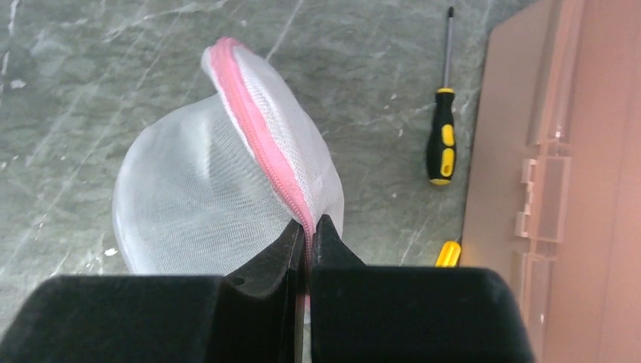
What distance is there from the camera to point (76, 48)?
25.3 cm

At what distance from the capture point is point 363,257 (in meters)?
0.342

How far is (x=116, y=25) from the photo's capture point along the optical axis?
10.28 inches

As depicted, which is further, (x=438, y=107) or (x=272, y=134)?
(x=438, y=107)

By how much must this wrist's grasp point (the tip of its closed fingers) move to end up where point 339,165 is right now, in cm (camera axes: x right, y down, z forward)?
(1.8, -3.3, 18.1)

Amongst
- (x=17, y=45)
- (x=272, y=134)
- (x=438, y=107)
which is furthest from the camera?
(x=438, y=107)

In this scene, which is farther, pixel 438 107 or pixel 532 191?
pixel 438 107

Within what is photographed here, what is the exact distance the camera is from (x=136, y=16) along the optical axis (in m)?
0.266

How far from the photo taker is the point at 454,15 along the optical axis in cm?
37.3

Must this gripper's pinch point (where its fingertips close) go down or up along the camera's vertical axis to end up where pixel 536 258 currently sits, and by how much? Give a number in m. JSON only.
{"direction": "down", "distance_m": 0.046}

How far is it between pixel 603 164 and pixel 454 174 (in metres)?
0.147

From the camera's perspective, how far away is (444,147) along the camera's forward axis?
0.340 metres

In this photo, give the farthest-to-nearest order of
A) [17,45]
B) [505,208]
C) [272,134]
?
1. [505,208]
2. [17,45]
3. [272,134]

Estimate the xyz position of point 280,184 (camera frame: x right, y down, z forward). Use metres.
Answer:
(-0.019, 0.002, 0.136)

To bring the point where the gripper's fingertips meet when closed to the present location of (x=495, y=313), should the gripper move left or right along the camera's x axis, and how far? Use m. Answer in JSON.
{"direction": "right", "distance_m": 0.022}

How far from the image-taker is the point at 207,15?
0.284 meters

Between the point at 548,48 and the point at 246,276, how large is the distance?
1.097 feet

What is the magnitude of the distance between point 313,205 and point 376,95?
24.0cm

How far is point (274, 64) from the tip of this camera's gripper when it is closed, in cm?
20.5

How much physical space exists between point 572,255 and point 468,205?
0.421 ft

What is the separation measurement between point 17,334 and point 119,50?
295mm

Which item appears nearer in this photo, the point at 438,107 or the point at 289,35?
the point at 289,35

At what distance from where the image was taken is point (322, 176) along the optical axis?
150 mm

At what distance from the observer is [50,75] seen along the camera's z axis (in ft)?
0.811

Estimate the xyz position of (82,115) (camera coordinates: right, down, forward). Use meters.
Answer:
(-0.191, -0.051, 0.255)

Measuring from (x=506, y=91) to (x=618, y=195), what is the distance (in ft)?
0.478

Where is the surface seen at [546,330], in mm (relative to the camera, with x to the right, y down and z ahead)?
(179, 122, 263)
